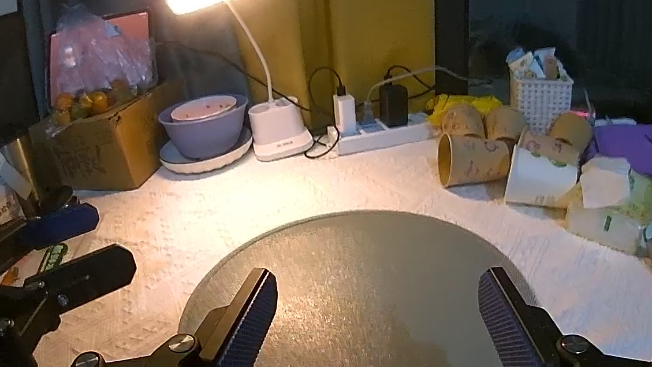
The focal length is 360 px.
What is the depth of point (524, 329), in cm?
8.4
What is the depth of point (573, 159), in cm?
40.5
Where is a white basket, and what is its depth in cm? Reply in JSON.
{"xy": [541, 100], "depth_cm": 51.9}
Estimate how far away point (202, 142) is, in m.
0.527
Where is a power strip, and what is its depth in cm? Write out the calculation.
Location: (374, 134)
Edge pixels: (339, 140), (430, 125)
Size in pixels = √((430 - 339)² + (140 - 125)²) = 92 px
Physical size ≈ 16.2 cm
Distance = focal length · physical size / size in pixels = 360 · 16.2 / 92 = 63.4 cm
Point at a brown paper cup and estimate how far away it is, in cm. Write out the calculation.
Location: (464, 158)
Edge pixels: (474, 137), (474, 182)
Size in pixels = 182 - 137 = 45 px
Physical size ≈ 5.8 cm
Distance = focal length · physical size / size in pixels = 360 · 5.8 / 45 = 46.4 cm
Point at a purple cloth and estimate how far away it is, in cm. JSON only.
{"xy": [628, 142], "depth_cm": 46.2}
